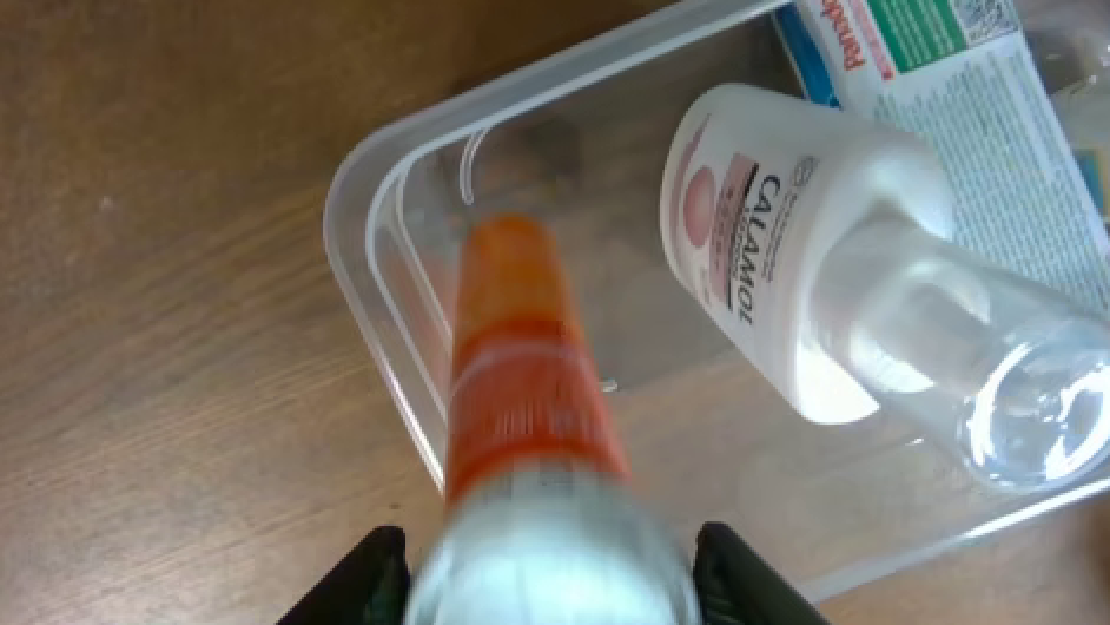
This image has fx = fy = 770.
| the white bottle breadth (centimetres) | 4.6 |
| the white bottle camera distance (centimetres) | 12.7 |
